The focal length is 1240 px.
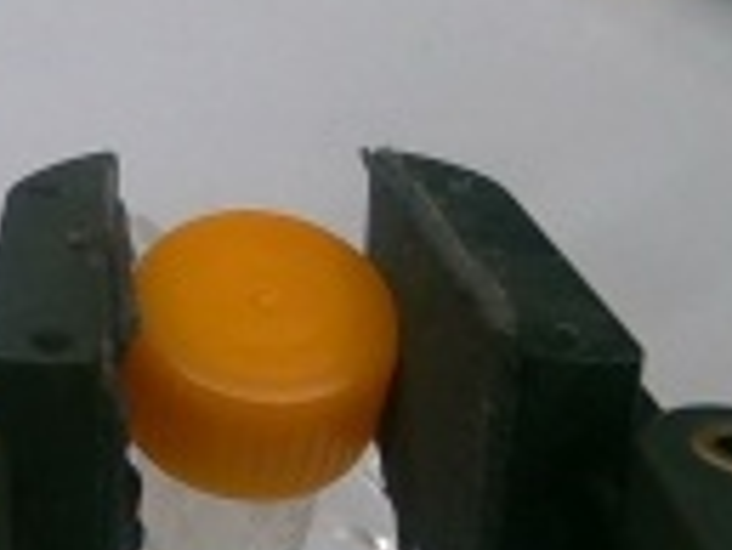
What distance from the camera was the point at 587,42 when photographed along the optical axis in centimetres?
36.3

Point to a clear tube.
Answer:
(263, 348)

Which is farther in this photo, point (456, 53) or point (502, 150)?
point (456, 53)

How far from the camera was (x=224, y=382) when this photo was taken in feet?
0.30

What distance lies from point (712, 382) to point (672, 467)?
0.21 metres

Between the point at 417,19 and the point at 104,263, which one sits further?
the point at 417,19

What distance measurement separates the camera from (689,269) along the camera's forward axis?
30.8 cm

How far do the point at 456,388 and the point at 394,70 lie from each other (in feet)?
0.86

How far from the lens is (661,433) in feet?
0.26

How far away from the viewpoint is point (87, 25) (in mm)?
333

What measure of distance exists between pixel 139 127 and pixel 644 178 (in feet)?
0.42

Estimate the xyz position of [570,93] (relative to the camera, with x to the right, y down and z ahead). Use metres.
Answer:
(0.053, -0.049, 0.347)

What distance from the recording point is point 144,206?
29.0cm

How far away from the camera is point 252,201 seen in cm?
29.8

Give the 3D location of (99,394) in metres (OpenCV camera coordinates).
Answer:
(-0.017, 0.008, 0.076)

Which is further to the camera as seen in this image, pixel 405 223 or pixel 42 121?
pixel 42 121

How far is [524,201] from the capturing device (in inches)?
12.38
